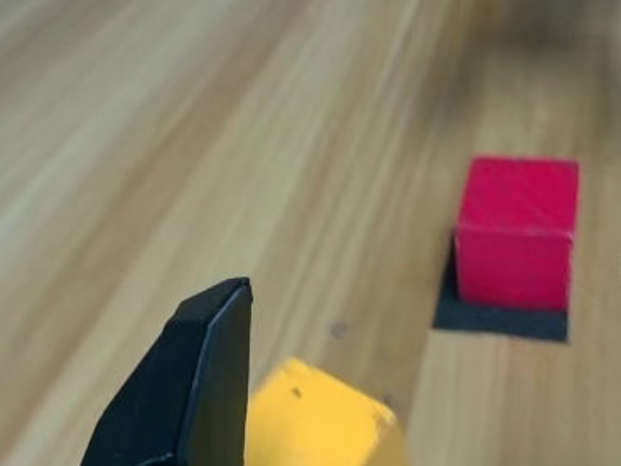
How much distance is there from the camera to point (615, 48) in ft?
1.19

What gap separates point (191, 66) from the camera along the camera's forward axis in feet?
1.42

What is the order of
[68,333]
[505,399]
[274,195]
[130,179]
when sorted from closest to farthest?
[505,399] < [68,333] < [274,195] < [130,179]

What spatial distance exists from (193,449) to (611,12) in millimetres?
402

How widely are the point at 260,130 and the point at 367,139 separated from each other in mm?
61

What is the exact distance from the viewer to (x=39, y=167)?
37.8cm

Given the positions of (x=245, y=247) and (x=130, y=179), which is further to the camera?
(x=130, y=179)

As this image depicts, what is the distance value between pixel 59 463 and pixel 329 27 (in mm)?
313

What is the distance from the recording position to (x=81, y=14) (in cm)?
52.6

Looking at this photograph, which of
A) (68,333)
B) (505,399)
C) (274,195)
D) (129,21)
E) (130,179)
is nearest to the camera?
(505,399)

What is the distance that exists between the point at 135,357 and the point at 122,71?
0.805ft

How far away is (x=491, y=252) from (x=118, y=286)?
6.34 inches

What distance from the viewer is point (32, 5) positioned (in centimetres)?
55.7

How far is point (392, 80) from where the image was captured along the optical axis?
0.38 m

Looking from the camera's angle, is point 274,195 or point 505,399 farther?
point 274,195

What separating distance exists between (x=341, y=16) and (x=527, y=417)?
1.044 feet

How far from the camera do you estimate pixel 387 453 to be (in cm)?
18.2

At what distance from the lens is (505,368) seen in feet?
0.74

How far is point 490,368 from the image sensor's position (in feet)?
0.75

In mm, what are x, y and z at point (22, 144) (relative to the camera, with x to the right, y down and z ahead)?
(-166, -51, 401)

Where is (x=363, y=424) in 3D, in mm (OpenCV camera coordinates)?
(15, 52, 179)

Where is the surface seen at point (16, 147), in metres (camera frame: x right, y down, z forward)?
(-0.169, -0.049, 0.399)

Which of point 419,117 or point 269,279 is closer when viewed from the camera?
point 269,279
